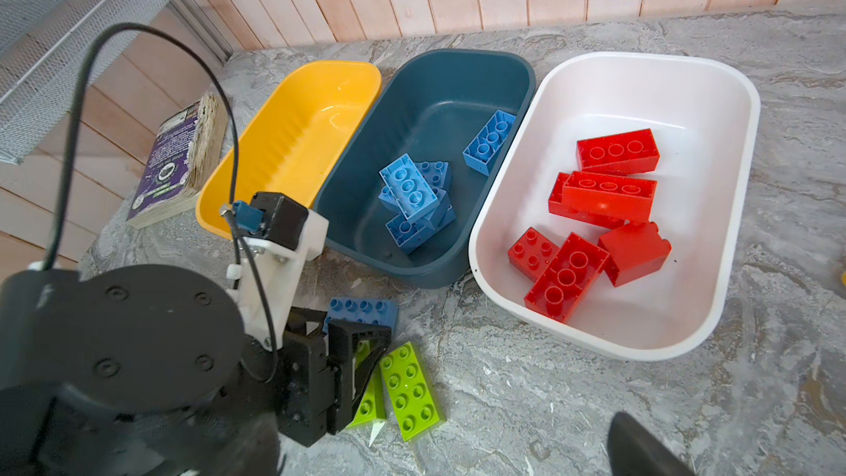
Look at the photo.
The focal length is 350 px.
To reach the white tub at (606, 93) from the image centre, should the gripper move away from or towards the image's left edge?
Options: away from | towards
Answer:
away from
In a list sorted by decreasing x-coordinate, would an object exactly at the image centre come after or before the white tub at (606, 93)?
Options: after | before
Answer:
after
